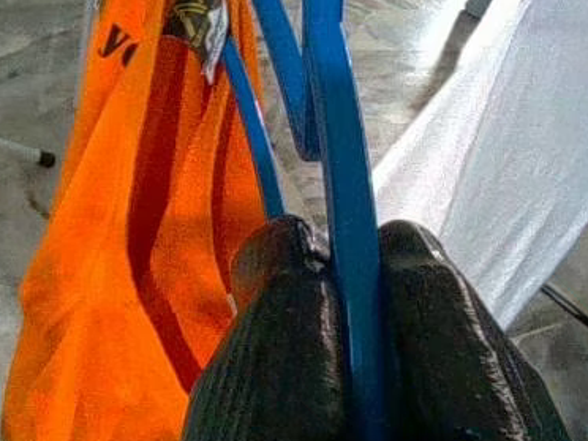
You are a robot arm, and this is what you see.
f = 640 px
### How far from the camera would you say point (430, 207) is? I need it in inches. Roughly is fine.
About 30 inches from the camera.

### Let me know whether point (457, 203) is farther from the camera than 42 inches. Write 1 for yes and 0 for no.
0

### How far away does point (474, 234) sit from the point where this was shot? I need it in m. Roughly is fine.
0.80 metres, roughly.

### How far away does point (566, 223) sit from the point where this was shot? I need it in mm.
The depth is 795 millimetres.

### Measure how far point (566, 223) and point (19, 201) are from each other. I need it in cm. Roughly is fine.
I get 84 centimetres.

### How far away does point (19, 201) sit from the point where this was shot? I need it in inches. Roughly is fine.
Roughly 42 inches.

